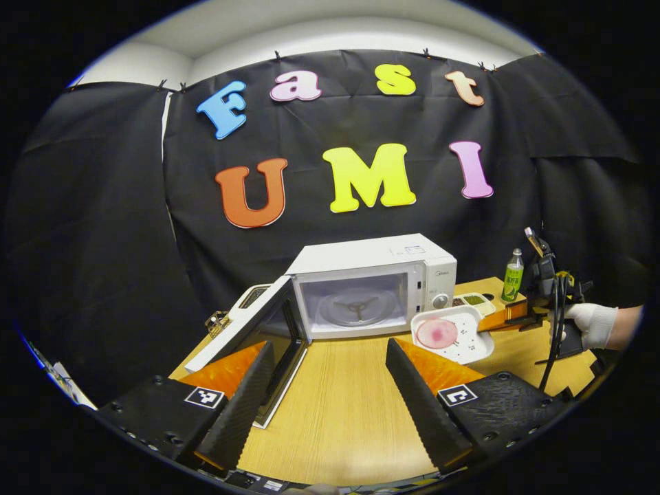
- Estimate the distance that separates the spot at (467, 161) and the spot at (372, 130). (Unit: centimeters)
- About 44.0 cm apart.
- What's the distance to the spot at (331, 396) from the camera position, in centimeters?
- Its depth is about 37.4 cm.
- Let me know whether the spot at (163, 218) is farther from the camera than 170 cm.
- No
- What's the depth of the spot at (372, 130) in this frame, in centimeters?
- About 80.0 cm from the camera.
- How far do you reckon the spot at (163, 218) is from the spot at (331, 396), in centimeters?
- Close to 96.2 cm.
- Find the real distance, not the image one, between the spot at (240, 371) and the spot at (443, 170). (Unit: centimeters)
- Best guess: 97.9 cm.
